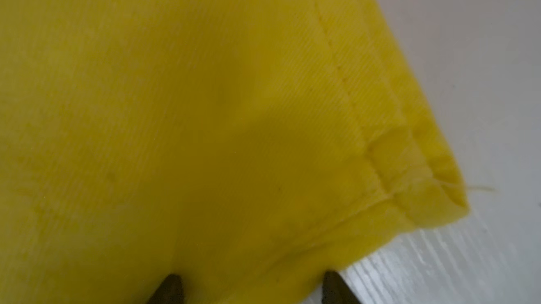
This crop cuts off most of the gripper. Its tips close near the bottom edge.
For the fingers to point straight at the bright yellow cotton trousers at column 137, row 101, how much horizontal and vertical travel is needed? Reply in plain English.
Move 1.4 inches to the left and 2.2 inches up to align with the bright yellow cotton trousers at column 137, row 101.
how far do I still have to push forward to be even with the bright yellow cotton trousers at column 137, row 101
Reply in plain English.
Approx. 0.9 inches.
